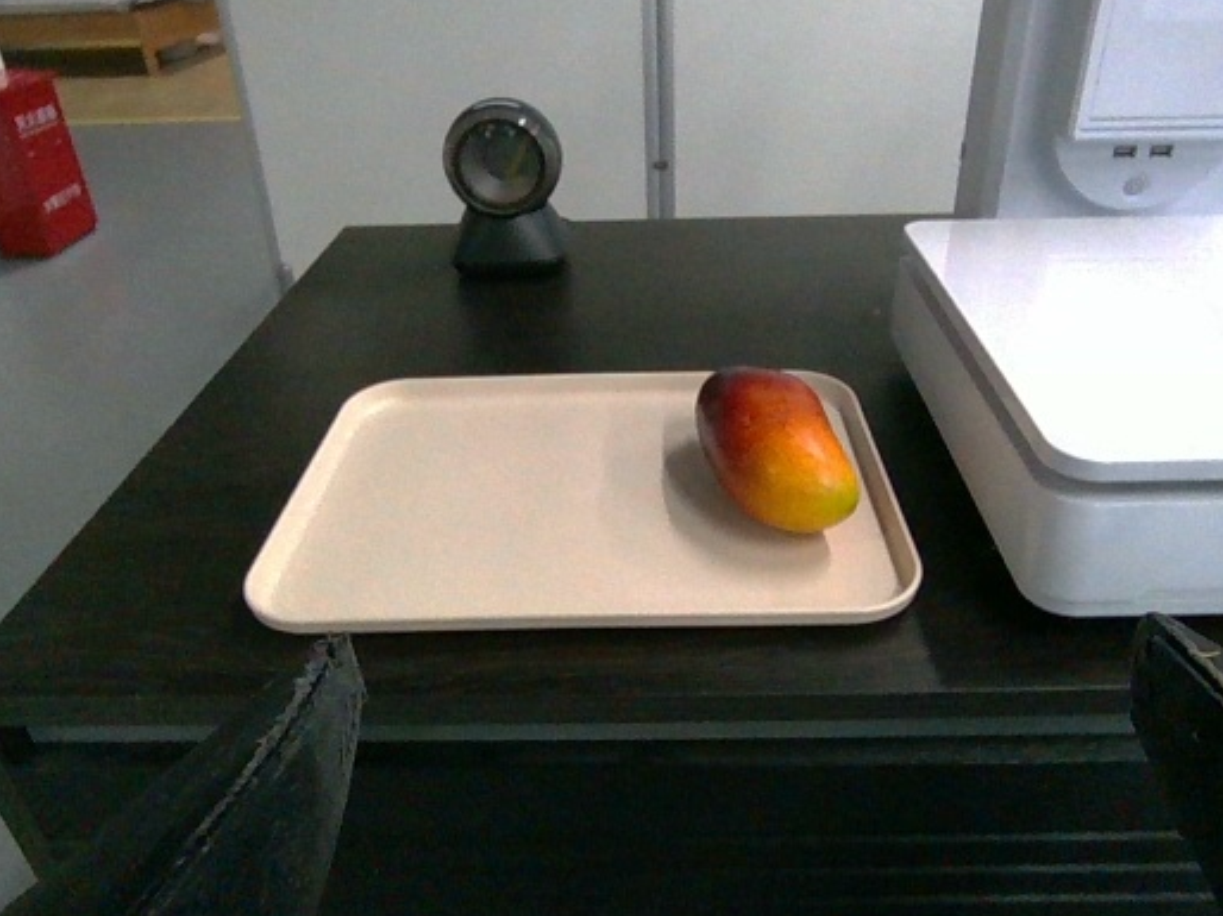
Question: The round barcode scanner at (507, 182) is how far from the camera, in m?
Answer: 0.752 metres

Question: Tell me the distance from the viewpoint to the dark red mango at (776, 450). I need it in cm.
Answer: 44.2 centimetres

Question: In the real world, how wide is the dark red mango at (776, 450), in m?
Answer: 0.061 metres

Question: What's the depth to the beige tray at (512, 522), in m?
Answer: 0.484 metres

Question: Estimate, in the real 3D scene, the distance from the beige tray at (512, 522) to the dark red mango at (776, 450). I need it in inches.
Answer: 5.5 inches

